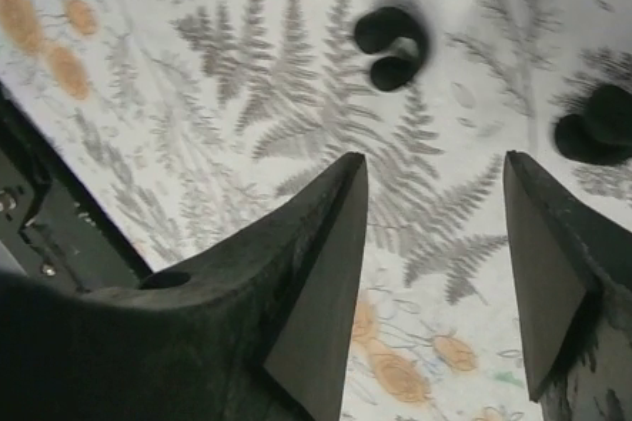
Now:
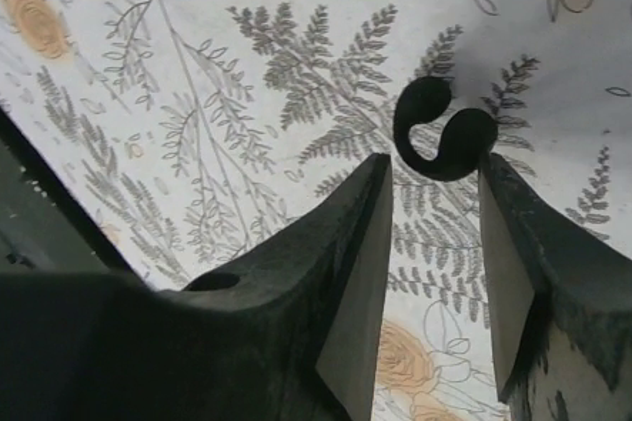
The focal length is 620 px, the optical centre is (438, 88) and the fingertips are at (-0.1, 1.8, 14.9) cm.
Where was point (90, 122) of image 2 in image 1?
[110, 146]
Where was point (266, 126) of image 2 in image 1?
[212, 110]
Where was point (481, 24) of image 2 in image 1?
out of view
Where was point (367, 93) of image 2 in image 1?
[262, 61]
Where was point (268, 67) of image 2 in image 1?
[202, 60]
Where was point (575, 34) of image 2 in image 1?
out of view
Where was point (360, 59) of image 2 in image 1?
[250, 35]
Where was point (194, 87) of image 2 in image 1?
[164, 93]
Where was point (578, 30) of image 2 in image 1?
out of view
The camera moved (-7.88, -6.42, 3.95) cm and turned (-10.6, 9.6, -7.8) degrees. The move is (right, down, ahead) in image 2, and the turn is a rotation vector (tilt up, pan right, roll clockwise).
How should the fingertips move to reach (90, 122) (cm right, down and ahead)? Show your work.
Same point in image 1: (110, 146)
Lens distortion: small
Corrected for the turn = (110, 146) rotated by (10.6, -9.6, 7.8) degrees = (-38, -27)
Disparity in y = -27 − 122 = -149 px
Pixels from centre = -27 − 88 = -115 px
Depth = (focal length × move down − pixels from centre × move ahead) / disparity = (620 × (-6.42) − (-115) × 3.95) / (-149) = (-3980.4 − (-454.25)) / (-149) = -3526.15 / (-149) = 23.7 cm
Right of the camera = (x − centre x) × depth / focal length = (90 − 438) × 23.7 / 620 = -13.3 cm
Down from the camera = (y − centre y) × depth / focal length = (122 − 88) × 23.7 / 620 = 1.3 cm
From the fingertips = (right, down, depth) − fingertips = (-13.3, 1.3, 23.7) − (-0.1, 1.8, 14.9) = (-13.2, -0.5, 8.8) cm
Is that point where the fingertips would close? no
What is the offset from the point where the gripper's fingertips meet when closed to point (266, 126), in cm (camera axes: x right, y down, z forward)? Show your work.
Same point in image 1: (212, 110)
Lens distortion: small
Corrected for the turn = (212, 110) rotated by (10.6, -9.6, 7.8) degrees = (88, -50)
Disparity in x = 88 − 266 = -178 px
Pixels from centre = 88 − 438 = -350 px
Depth = (focal length × move right − pixels from centre × move ahead) / disparity = (620 × (-7.88) − (-350) × 3.95) / (-178) = (-4885.6 − (-1382.5)) / (-178) = -3503.1 / (-178) = 19.7 cm
Right of the camera = (x − centre x) × depth / focal length = (266 − 438) × 19.7 / 620 = -5.5 cm
Down from the camera = (y − centre y) × depth / focal length = (126 − 88) × 19.7 / 620 = 1.2 cm
From the fingertips = (right, down, depth) − fingertips = (-5.5, 1.2, 19.7) − (-0.1, 1.8, 14.9) = (-5.4, -0.6, 4.8) cm
Is that point where the fingertips would close? no
